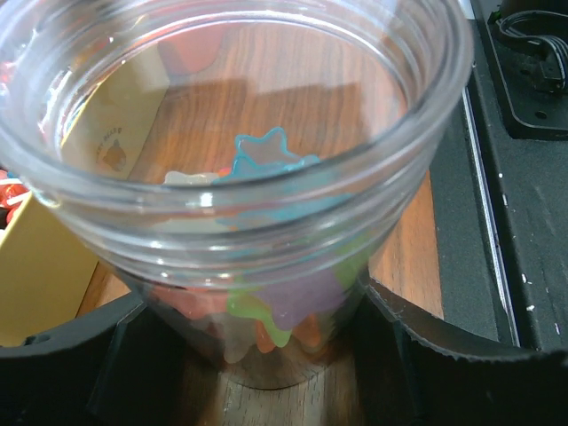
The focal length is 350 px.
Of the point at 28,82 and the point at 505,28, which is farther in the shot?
the point at 505,28

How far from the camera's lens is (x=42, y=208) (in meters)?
0.123

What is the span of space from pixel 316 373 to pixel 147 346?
0.066m

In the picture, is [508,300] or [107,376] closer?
[107,376]

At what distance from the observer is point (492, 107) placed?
21.2 cm

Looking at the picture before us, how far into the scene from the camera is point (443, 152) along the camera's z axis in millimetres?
220

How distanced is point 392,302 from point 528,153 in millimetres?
147

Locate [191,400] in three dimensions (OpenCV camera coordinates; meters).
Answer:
(-0.037, 0.069, 0.128)

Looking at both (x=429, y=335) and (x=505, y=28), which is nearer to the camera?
(x=429, y=335)

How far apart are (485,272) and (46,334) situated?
18.0cm

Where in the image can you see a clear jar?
[239, 186]

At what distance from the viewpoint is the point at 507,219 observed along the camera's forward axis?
0.169 m

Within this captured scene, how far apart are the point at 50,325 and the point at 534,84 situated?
28.5 centimetres

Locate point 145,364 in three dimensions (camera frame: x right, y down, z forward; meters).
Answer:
(-0.039, 0.040, 0.093)

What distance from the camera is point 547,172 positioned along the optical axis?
18.1 cm

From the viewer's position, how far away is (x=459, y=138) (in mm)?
224

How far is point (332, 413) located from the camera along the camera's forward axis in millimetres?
125

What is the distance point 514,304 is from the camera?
0.152 meters
